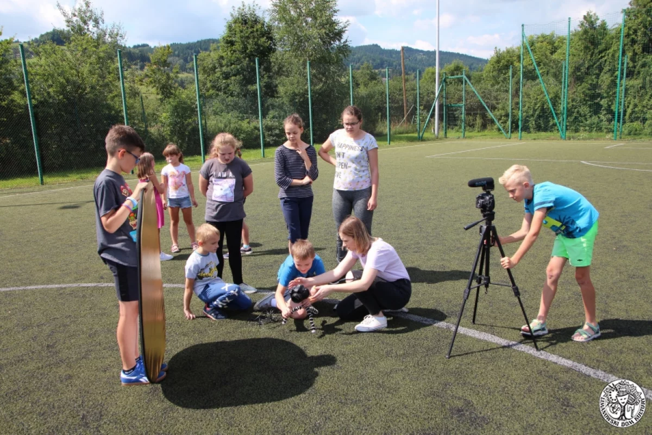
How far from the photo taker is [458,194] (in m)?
11.0

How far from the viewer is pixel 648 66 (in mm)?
26688

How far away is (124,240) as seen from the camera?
3311mm

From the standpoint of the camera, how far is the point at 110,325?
4559 mm

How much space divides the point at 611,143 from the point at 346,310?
80.1ft

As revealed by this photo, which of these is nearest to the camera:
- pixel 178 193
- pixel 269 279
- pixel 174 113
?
pixel 269 279

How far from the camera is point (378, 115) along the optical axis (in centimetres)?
3191

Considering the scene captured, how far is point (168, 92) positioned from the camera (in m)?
36.8

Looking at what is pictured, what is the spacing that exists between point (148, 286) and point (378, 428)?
166 cm

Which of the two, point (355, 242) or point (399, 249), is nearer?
point (355, 242)

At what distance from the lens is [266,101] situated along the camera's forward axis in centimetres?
2577

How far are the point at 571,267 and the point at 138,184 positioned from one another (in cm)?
502

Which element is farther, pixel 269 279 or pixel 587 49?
pixel 587 49

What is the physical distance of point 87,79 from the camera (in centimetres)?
1872

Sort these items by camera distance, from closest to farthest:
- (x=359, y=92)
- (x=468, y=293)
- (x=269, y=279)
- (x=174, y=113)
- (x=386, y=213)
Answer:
(x=468, y=293) → (x=269, y=279) → (x=386, y=213) → (x=174, y=113) → (x=359, y=92)

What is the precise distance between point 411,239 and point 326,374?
4.00 metres

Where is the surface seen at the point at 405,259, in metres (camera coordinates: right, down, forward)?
(1.00, 0.53, 6.29)

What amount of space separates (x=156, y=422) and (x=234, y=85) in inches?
1195

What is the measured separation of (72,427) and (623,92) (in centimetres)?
3002

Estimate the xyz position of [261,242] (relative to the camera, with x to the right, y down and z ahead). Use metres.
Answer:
(-0.97, 0.38, 7.45)

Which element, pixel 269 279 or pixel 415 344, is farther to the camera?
pixel 269 279

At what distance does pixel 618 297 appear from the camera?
481 cm

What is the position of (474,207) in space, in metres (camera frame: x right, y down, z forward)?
(2.82, -0.18, 9.48)
